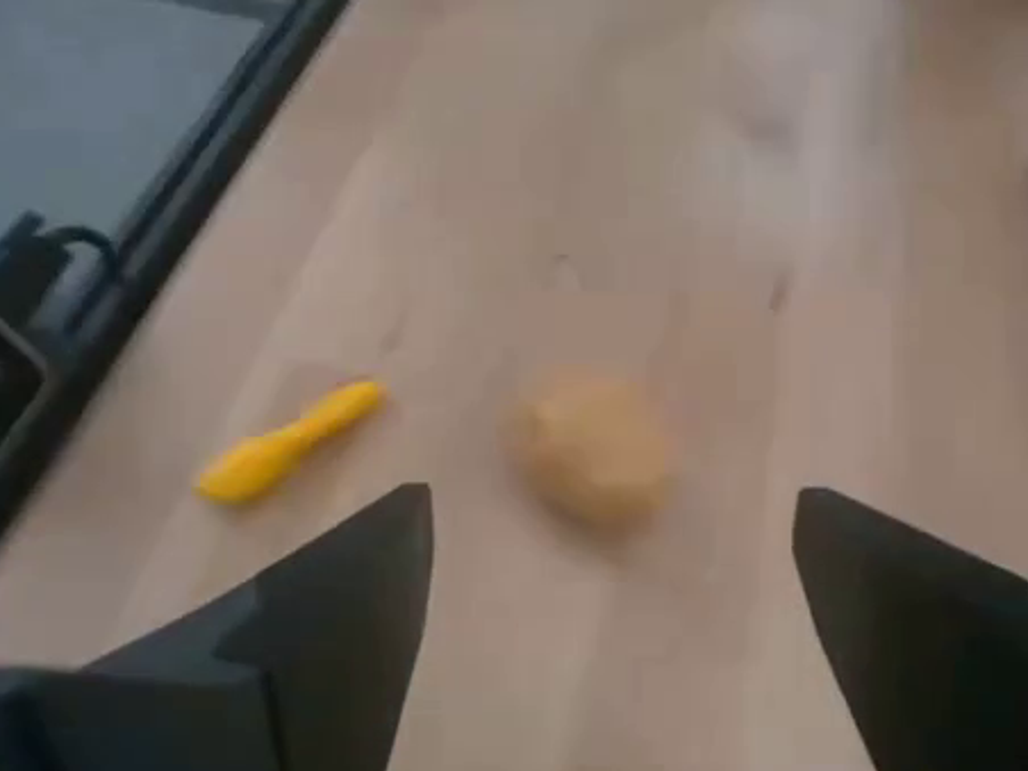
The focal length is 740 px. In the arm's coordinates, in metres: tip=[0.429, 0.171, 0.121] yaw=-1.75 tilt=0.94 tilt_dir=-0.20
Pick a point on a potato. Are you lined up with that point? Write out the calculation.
Potato: pixel (597, 451)
Going straight down, the gripper lands at: (576, 706)
Error right in the picture ≈ 0.006 m
Error up in the picture ≈ 0.066 m
Picture right, in the arm's axes = (cos(yaw), sin(yaw)) = (cos(-1.75), sin(-1.75)) = (-0.178, -0.984)
Picture up, in the arm's axes = (-sin(yaw), cos(yaw)) = (0.984, -0.178)
Move = error right × picture right + error up × picture up = 0.006 × (-0.178, -0.984) + 0.066 × (0.984, -0.178) = (0.064, -0.018) m
New position = tip + move = (0.429, 0.171) + (0.064, -0.018) = (0.493, 0.153) m
Distance to move = √(0.064² + (-0.018)²) = 0.066 m
Lined up (within 0.02 m)? 0.066 ≥ 0.02, so no
